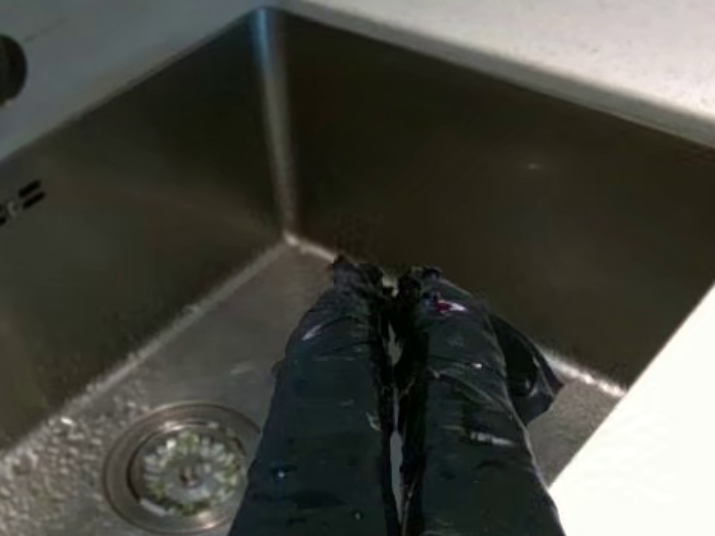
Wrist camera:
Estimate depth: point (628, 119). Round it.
The depth is 62 cm.
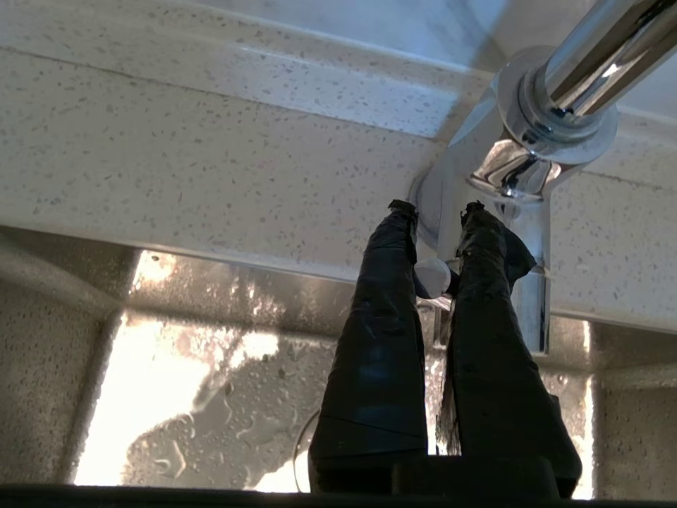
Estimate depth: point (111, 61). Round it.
The depth is 25 cm.
